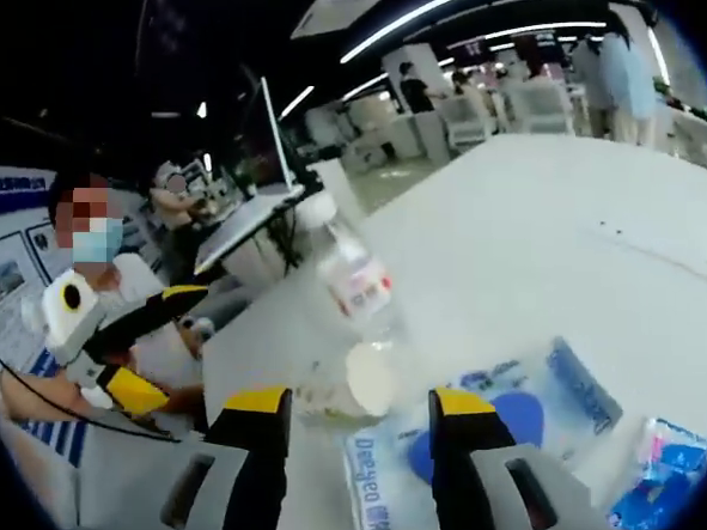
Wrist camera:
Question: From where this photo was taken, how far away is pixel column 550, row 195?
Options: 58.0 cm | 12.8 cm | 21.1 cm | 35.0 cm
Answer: 35.0 cm

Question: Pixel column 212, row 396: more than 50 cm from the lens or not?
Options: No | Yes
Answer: No

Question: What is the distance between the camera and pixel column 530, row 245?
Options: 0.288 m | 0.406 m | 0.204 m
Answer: 0.288 m

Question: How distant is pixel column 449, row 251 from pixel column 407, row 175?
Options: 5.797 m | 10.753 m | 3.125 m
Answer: 3.125 m

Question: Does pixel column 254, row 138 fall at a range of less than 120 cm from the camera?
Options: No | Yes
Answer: Yes

